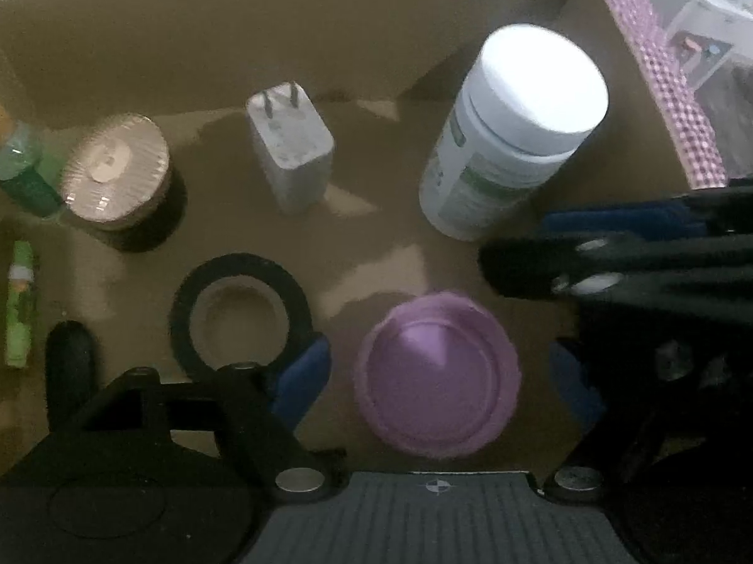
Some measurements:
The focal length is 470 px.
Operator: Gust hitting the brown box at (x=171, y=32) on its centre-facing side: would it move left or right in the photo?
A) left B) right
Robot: A
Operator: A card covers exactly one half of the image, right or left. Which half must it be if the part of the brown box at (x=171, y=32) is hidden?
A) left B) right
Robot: A
